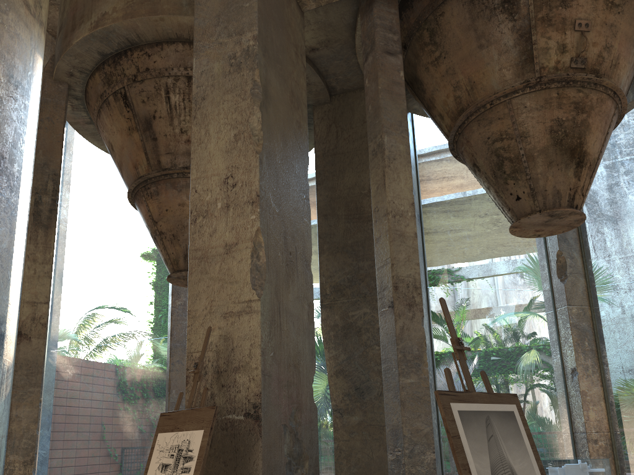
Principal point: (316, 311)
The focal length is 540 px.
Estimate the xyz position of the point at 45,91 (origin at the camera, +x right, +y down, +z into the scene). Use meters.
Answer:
(-3.74, -3.02, 7.49)

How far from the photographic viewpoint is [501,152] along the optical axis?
19.9ft

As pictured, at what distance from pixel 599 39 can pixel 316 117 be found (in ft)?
13.1

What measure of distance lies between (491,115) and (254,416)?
14.3 feet

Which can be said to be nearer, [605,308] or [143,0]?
[143,0]

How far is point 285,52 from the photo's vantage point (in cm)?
508

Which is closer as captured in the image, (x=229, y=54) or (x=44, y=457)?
(x=229, y=54)

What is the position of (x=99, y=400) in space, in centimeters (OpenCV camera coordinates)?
(-1357, 559, 3393)

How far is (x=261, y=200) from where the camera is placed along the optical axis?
4.18m

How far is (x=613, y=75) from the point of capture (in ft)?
19.0

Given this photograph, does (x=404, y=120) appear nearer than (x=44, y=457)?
Yes

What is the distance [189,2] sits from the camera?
21.6 ft

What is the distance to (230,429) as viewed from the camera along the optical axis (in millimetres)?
3817

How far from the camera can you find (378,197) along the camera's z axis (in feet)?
17.9

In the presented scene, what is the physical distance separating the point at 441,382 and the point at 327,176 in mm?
32935

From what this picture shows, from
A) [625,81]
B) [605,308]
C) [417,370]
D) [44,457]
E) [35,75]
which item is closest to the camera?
[417,370]

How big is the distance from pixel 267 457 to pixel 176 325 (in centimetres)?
617

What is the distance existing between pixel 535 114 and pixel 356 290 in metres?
3.06

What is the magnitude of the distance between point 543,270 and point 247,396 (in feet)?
121

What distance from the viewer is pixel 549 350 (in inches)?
1588

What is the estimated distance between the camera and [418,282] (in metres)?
5.22

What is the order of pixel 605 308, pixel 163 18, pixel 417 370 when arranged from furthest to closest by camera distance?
pixel 605 308 → pixel 163 18 → pixel 417 370

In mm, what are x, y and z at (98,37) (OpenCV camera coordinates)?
(-2742, -3431, 6817)
